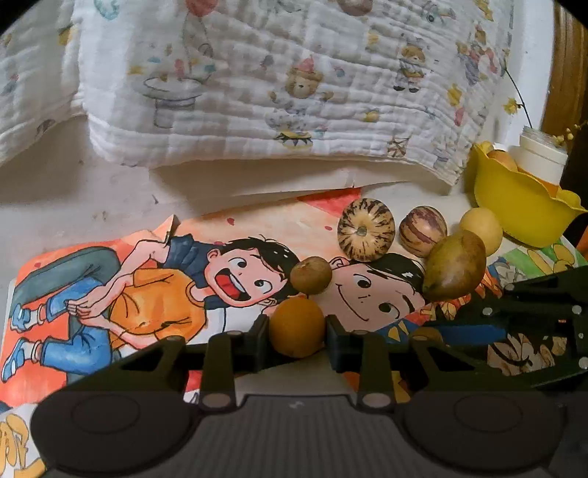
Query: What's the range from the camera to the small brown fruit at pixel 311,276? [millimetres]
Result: 188 millimetres
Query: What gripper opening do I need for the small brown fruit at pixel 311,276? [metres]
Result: 0.029 metres
